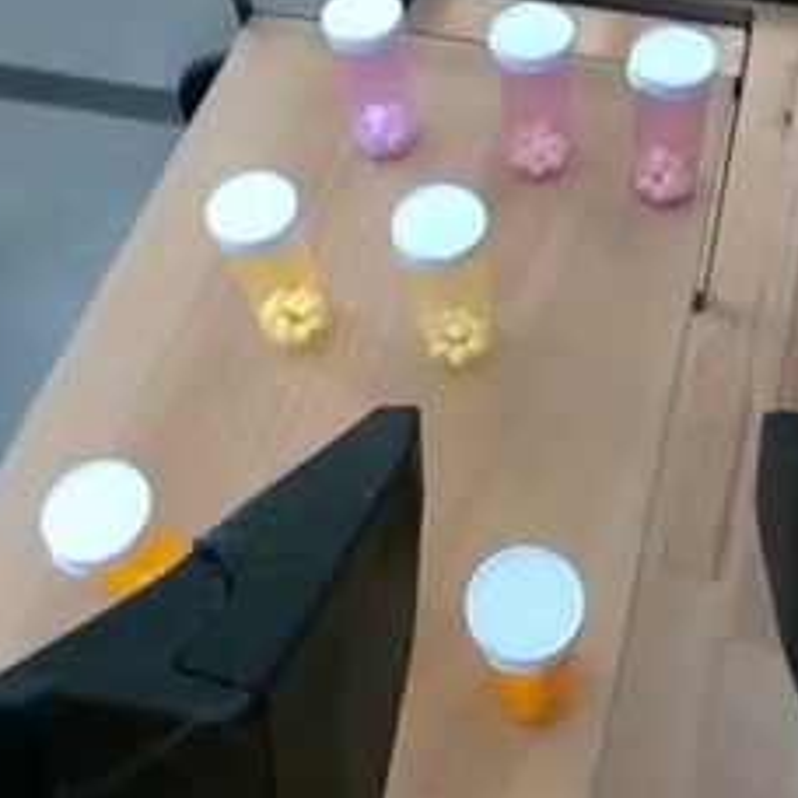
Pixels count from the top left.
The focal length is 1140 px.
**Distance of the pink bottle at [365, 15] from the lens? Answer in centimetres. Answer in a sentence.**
The z-distance from the camera to the pink bottle at [365, 15] is 37 cm.

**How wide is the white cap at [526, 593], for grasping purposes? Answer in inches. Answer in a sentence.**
A gripper closing on the white cap at [526, 593] needs an opening of about 1 in.

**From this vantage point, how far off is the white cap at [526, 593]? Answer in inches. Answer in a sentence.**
The white cap at [526, 593] has a depth from the camera of 10 in.

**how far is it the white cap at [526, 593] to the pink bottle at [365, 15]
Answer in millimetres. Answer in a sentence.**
The distance from the white cap at [526, 593] to the pink bottle at [365, 15] is 202 mm.

